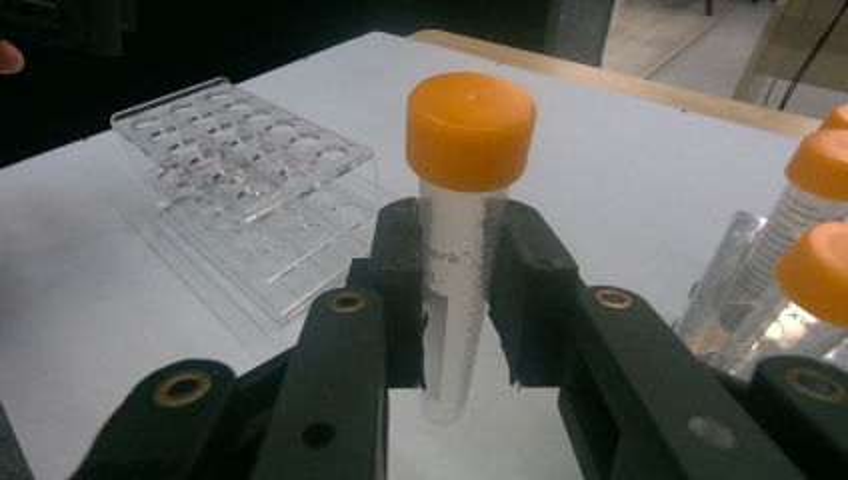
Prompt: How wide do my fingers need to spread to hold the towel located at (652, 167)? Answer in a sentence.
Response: I'd need a view that shows the towel, and this one doesn't.

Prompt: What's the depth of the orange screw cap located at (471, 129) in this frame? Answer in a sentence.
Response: The camera sees the orange screw cap located at (471, 129) at a depth of 2.5 inches.

